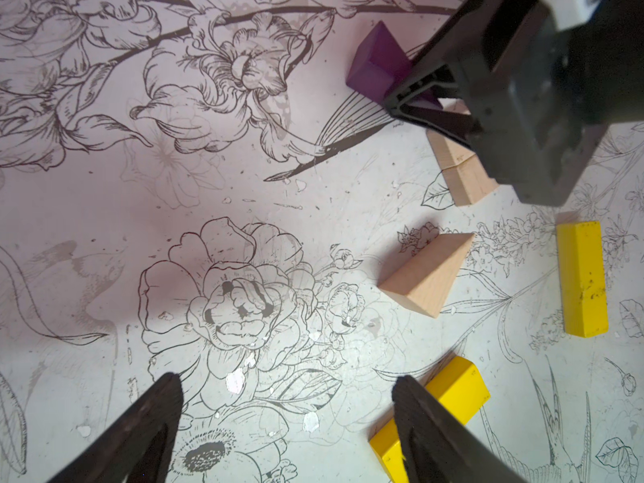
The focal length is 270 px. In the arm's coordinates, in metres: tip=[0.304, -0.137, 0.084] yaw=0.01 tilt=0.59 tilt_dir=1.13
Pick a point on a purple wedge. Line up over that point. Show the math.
Purple wedge: pixel (374, 63)
Spot straight below the gripper: (256, 330)
Offset right in the image ≈ 0.066 m
Offset up in the image ≈ 0.151 m
Image right, in the arm's axes = (cos(yaw), sin(yaw)) = (cos(0.01), sin(0.01)) = (1.000, 0.010)
Image up, in the arm's axes = (-sin(yaw), cos(yaw)) = (-0.010, 1.000)
Move = offset right * image right + offset up * image up = 0.066 * (1.000, 0.010) + 0.151 * (-0.010, 1.000) = (0.064, 0.152) m
New position = tip + move = (0.304, -0.137) + (0.064, 0.152) = (0.368, 0.015) m
Length of the move = sqrt(0.064^2 + 0.152^2) = 0.165 m
Lined up already (within 0.02 m)? 0.165 >= 0.02, so no
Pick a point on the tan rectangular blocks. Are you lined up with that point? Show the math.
Tan rectangular blocks: pixel (460, 176)
Spot straight below the gripper: (256, 330)
Offset right in the image ≈ 0.144 m
Offset up in the image ≈ 0.096 m
Image right, in the arm's axes = (cos(yaw), sin(yaw)) = (cos(0.01), sin(0.01)) = (1.000, 0.010)
Image up, in the arm's axes = (-sin(yaw), cos(yaw)) = (-0.010, 1.000)
Move = offset right * image right + offset up * image up = 0.144 * (1.000, 0.010) + 0.096 * (-0.010, 1.000) = (0.143, 0.097) m
New position = tip + move = (0.304, -0.137) + (0.143, 0.097) = (0.447, -0.040) m
Length of the move = sqrt(0.143^2 + 0.097^2) = 0.173 m
Lined up (within 0.02 m)? 0.173 >= 0.02, so no
